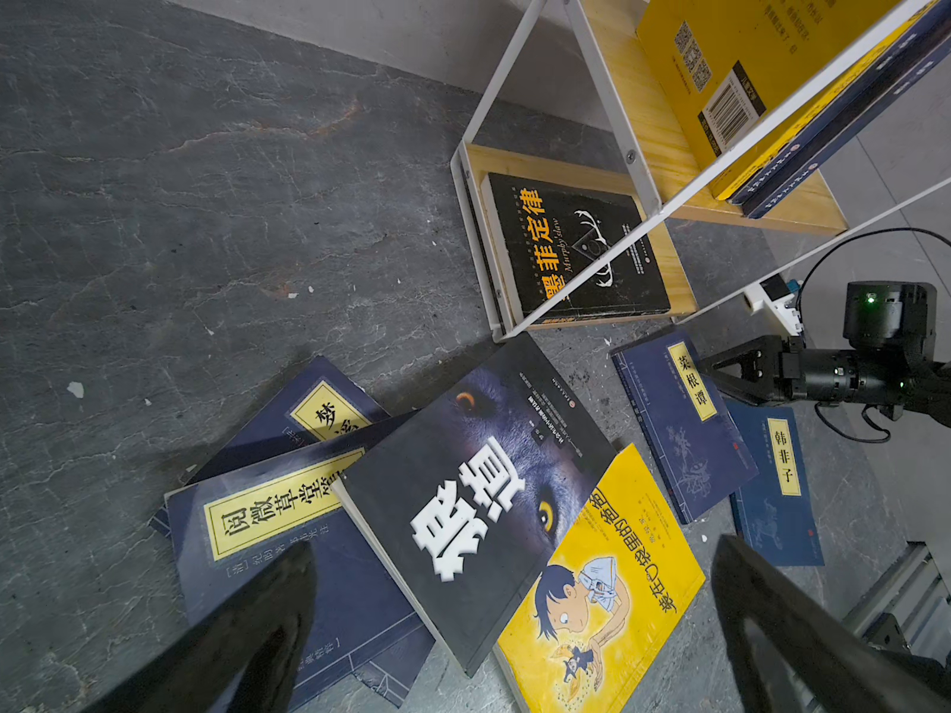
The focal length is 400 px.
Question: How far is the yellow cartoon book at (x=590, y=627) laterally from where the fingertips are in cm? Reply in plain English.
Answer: The left/right gap between the gripper fingers and the yellow cartoon book at (x=590, y=627) measures 6.1 centimeters right.

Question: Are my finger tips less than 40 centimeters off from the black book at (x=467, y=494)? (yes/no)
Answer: yes

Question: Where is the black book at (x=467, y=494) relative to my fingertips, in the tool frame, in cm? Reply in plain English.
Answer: In the end effector's own frame, reaching the black book at (x=467, y=494) takes a move of 3.3 centimeters left, 13.6 centimeters down and 15.1 centimeters forward.

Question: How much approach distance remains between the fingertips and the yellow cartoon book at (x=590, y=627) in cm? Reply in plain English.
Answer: In the gripper's forward direction, the gap from the tips to the yellow cartoon book at (x=590, y=627) measures 12.6 centimeters.

